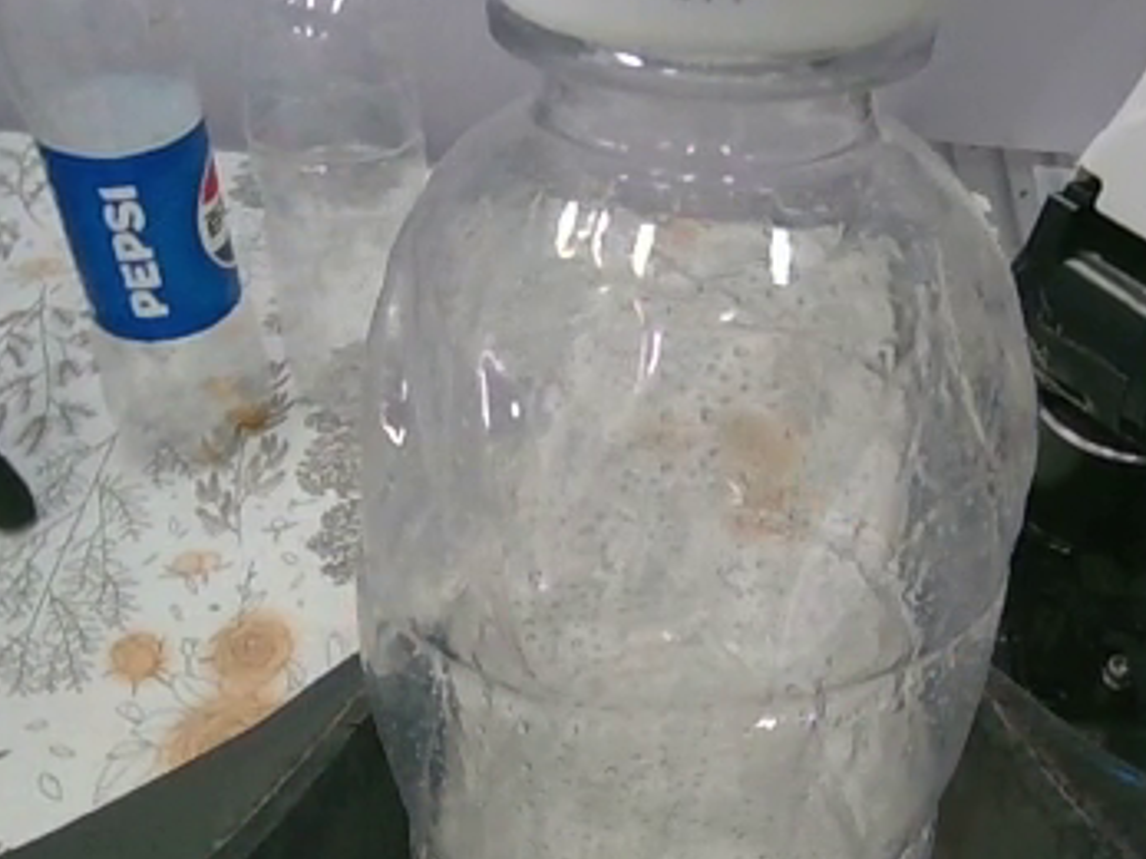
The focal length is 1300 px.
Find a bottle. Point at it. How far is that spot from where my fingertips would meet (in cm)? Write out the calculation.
Where the fingertips would meet: at (682, 664), depth ≈ 14.9 cm
Bottle: at (84, 1), depth ≈ 39.9 cm
Forward = object depth − fingertip depth = 39.9 − 14.9 = 25.0 cm
Right of the fingertips ≈ -18.8 cm
Down from the fingertips ≈ -17.5 cm
Straight-line distance = √(forward² + right² + down²) = √(25.0² + (-18.8)² + (-17.5)²) = 35.8 cm
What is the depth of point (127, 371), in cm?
48.9
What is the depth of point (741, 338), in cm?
8.9
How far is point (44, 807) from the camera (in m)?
0.41
